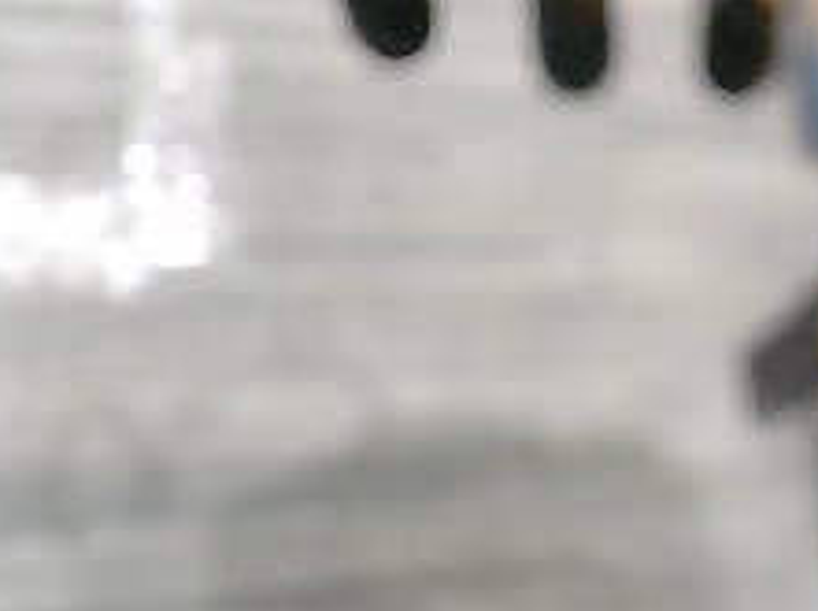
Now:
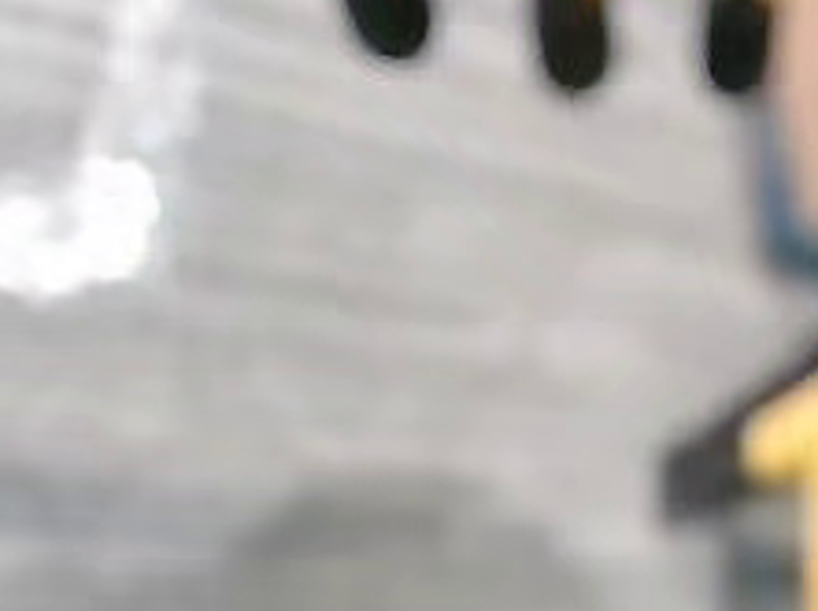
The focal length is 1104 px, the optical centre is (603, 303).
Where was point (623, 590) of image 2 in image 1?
[727, 487]
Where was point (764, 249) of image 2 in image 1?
[815, 139]
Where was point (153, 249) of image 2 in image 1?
[217, 230]
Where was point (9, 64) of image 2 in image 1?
[39, 66]
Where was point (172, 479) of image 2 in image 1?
[281, 448]
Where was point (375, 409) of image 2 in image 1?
[460, 351]
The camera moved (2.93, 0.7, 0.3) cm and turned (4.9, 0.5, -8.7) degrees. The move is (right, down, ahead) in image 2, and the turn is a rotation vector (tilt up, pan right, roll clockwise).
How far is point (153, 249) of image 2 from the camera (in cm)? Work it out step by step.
Same point in image 1: (217, 230)
Lens distortion: small
With the camera's turn undone = (217, 230) rotated by (-4.9, -0.5, 8.7) degrees = (216, 266)
Disparity in x = 216 - 153 = 63 px
Pixels from centre = 216 - 603 = -387 px
Depth = (focal length * move right - pixels from centre * move ahead) / disparity = (1104 * 2.93 - (-387) * 0.3) / 63 = (3234.72 - (-116.1)) / 63 = 3350.82 / 63 = 53.2 cm
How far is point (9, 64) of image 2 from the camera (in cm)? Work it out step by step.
Same point in image 1: (39, 66)
Lens distortion: small
With the camera's turn undone = (39, 66) rotated by (-4.9, -0.5, 8.7) degrees = (72, 80)
Disparity in x = 72 - 9 = 63 px
Pixels from centre = 72 - 603 = -531 px
Depth = (focal length * move right - pixels from centre * move ahead) / disparity = (1104 * 2.93 - (-531) * 0.3) / 63 = (3234.72 - (-159.3)) / 63 = 3394.02 / 63 = 53.9 cm
